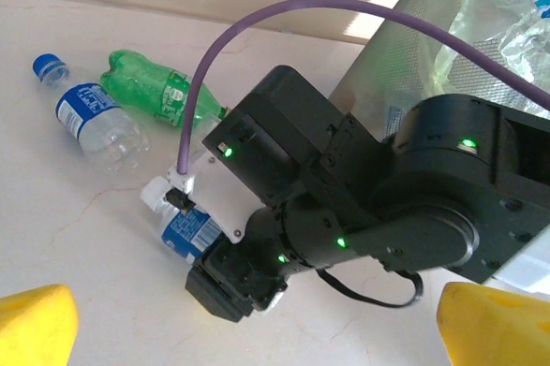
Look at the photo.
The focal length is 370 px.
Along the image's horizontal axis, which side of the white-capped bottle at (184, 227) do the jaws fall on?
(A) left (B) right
(B) right
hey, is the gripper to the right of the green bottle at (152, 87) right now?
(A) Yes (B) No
(A) Yes
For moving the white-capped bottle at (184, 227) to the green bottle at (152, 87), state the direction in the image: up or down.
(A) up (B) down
(A) up
